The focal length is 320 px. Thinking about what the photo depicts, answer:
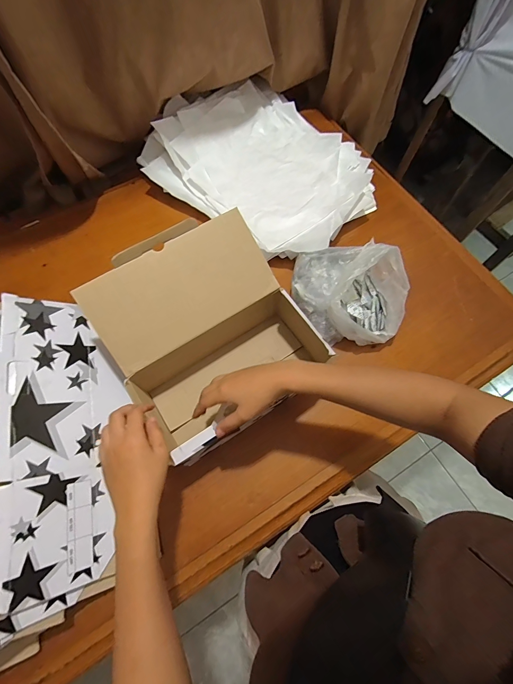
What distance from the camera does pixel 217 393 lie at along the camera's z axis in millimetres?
418

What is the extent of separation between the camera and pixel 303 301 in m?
0.576

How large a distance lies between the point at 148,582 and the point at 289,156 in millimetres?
795

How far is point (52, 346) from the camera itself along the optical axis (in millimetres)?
504

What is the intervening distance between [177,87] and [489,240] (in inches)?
53.12

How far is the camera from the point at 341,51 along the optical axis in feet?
2.260

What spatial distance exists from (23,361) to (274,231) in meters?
0.489

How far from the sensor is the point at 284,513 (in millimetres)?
509

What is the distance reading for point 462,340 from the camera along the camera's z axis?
60.8cm

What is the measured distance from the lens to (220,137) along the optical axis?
727mm

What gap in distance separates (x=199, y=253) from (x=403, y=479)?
3.704 feet

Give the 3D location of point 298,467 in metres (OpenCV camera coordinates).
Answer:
(0.068, 0.205, 0.524)

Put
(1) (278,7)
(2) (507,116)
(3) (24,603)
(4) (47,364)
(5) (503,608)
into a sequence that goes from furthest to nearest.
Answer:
1. (2) (507,116)
2. (1) (278,7)
3. (4) (47,364)
4. (3) (24,603)
5. (5) (503,608)

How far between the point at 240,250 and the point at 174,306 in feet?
0.462

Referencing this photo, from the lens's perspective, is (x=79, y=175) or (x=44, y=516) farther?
(x=79, y=175)

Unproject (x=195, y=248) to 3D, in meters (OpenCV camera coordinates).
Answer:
(-0.096, -0.147, 0.506)

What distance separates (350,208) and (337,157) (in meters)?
0.153

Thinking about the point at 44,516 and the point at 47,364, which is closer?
the point at 44,516

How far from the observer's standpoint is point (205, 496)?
1.677ft

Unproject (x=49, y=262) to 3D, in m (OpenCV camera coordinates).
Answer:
(-0.426, -0.163, 0.659)

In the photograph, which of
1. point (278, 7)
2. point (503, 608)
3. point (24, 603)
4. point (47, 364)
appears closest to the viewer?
point (503, 608)

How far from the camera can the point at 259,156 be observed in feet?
2.395

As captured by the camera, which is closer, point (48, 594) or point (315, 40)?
point (48, 594)
